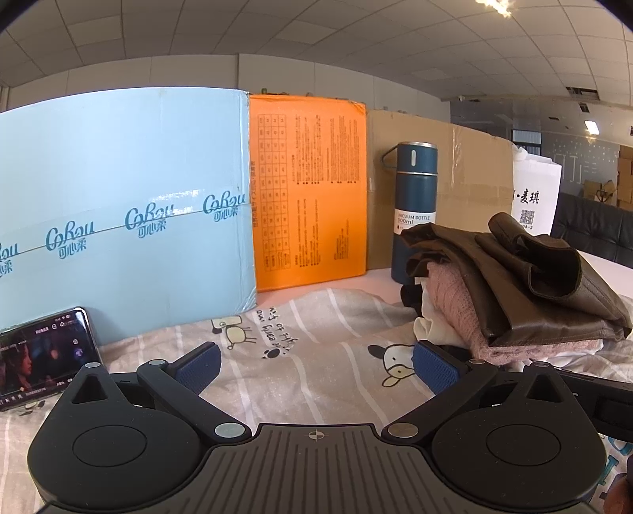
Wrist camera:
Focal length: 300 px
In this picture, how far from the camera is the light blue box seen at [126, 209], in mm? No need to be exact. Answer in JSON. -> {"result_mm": 238}
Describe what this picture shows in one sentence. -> A gripper's view of a cloth-covered table holding a phone, a row of boxes, a dark blue bottle and a pile of folded brown and pink fabric, with a tiled ceiling above.
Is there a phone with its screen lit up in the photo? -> Yes, on the left
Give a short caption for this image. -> Boxes, a bottle and folded fabric on a table
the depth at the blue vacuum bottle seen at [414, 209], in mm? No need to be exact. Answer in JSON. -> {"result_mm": 415}
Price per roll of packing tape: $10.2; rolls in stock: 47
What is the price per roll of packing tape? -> $10.2
